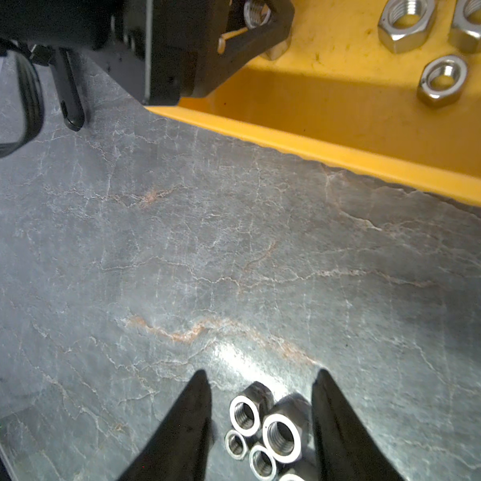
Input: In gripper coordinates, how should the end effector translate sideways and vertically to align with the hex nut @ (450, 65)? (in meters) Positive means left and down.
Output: [-0.088, -0.097]
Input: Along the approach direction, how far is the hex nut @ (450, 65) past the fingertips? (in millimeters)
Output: 83
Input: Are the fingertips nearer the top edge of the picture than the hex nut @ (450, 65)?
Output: no
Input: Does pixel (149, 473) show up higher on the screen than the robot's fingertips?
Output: no
